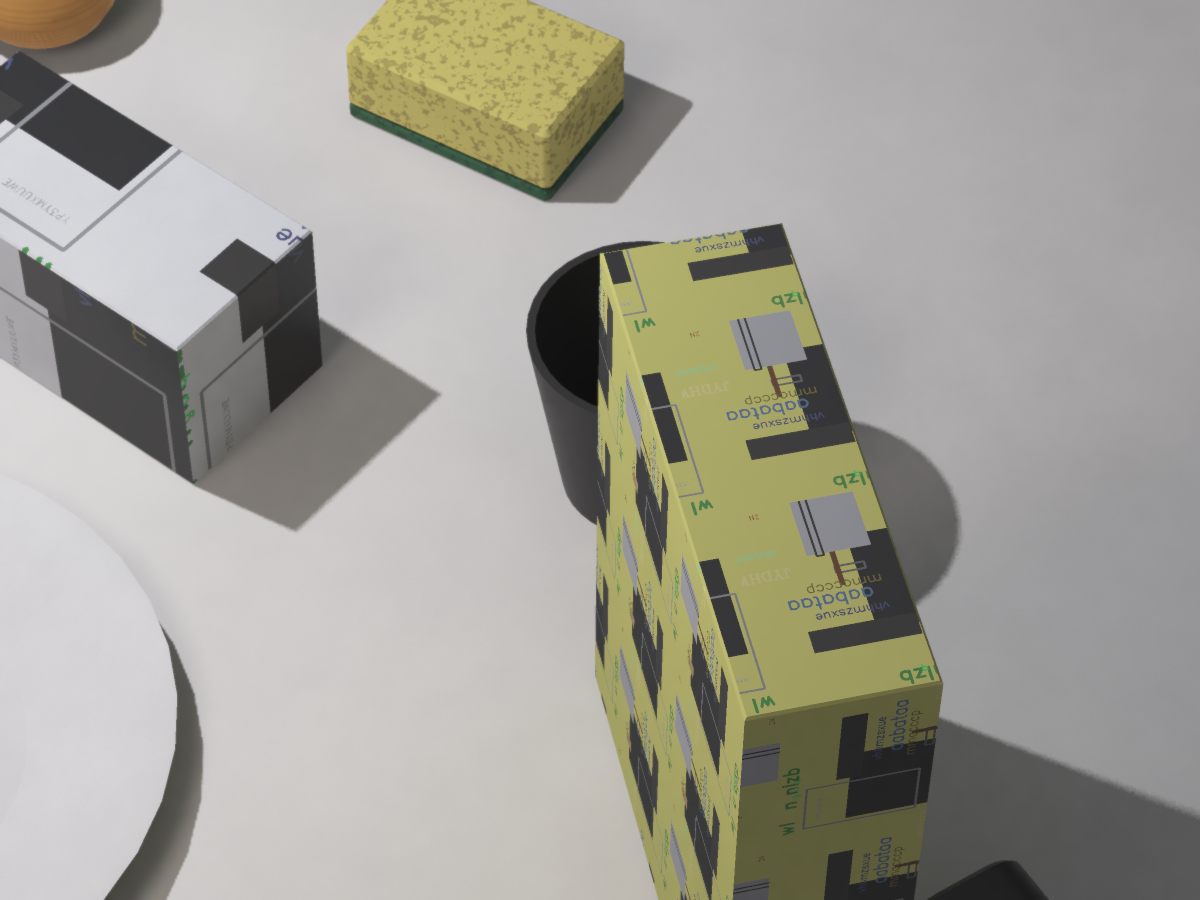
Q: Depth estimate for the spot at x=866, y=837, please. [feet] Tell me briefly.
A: Roughly 3.5 ft from the viewpoint.
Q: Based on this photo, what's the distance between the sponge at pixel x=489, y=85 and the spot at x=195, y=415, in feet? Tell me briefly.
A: I get 0.6 ft.
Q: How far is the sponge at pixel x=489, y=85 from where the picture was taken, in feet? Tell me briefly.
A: Close to 4.6 ft.
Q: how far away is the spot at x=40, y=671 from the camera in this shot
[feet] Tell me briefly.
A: About 4.2 ft from the camera.
